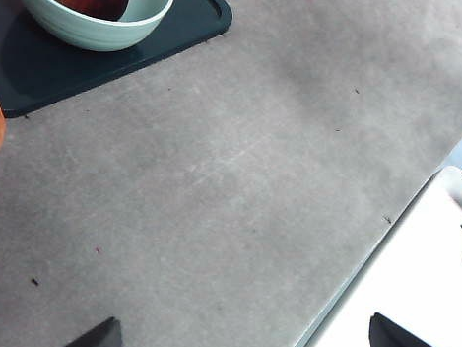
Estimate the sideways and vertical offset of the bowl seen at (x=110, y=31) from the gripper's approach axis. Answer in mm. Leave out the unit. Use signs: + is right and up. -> -99, 85
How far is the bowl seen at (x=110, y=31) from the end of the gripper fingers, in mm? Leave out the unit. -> 277
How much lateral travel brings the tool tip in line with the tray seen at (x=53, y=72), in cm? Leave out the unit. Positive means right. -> -14.8
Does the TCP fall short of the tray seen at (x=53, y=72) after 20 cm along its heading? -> Yes
